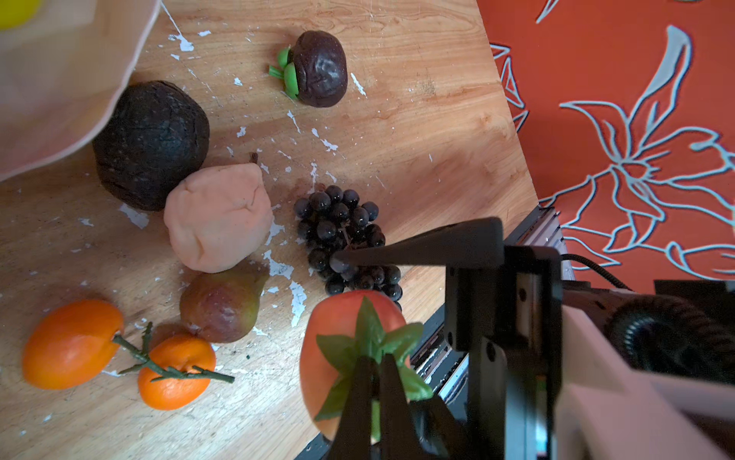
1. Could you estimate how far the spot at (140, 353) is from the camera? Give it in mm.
I'd estimate 151 mm.
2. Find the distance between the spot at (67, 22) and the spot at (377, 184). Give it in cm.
The distance is about 26.4 cm.
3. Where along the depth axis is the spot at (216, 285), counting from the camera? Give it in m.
It's 0.173 m away.
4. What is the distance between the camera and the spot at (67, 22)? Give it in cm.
I'd say 16.0 cm.
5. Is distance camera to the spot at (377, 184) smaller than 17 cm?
Nope
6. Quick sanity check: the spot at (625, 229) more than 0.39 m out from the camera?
Yep
